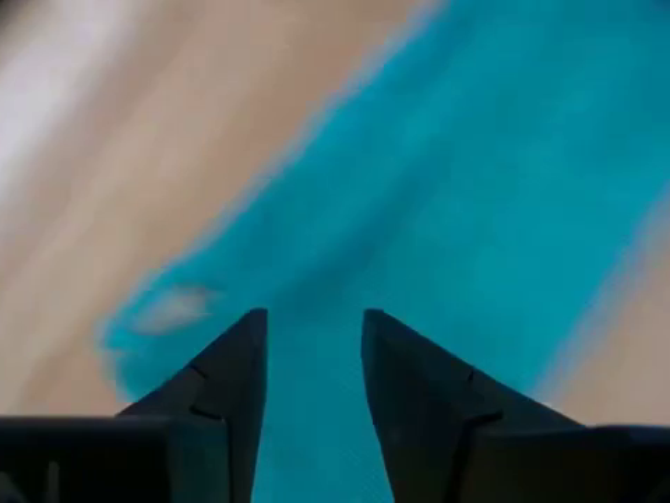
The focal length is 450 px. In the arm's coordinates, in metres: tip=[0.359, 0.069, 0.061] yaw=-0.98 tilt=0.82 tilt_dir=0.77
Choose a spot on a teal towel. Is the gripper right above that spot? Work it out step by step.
Teal towel: at (465, 190)
Where the gripper would land: (337, 382)
Gap right in the image ≈ 0.056 m
Gap up in the image ≈ 0.073 m
Image right, in the arm's axes = (cos(yaw), sin(yaw)) = (cos(-0.98), sin(-0.98)) = (0.557, -0.830)
Image up, in the arm's axes = (-sin(yaw), cos(yaw)) = (0.830, 0.557)
Move = gap right × image right + gap up × image up = 0.056 × (0.557, -0.830) + 0.073 × (0.830, 0.557) = (0.092, -0.006) m
New position = tip + move = (0.359, 0.069) + (0.092, -0.006) = (0.451, 0.063) m
Distance to move = √(0.092² + (-0.006)²) = 0.092 m
Lined up (within 0.02 m)? 0.092 ≥ 0.02, so no
